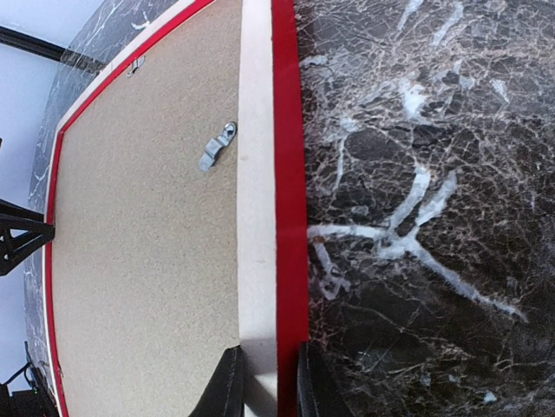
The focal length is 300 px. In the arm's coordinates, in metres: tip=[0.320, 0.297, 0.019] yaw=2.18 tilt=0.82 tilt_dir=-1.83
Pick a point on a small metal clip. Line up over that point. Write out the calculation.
Small metal clip: at (217, 143)
Where the gripper would land: (270, 360)
Offset right in the picture ~ -0.029 m
Offset up in the picture ~ 0.084 m
Picture right, in the arm's axes = (cos(yaw), sin(yaw)) = (cos(2.18), sin(2.18)) = (-0.572, 0.820)
Picture up, in the arm's axes = (-sin(yaw), cos(yaw)) = (-0.820, -0.572)
Move = offset right * picture right + offset up * picture up = -0.029 * (-0.572, 0.820) + 0.084 * (-0.820, -0.572) = (-0.052, -0.072) m
Target = tip + move = (0.320, 0.297) + (-0.052, -0.072) = (0.268, 0.225) m
Distance to move = sqrt((-0.052)**2 + (-0.072)**2) = 0.089 m
Lined up already (within 0.02 m)? 0.089 >= 0.02, so no
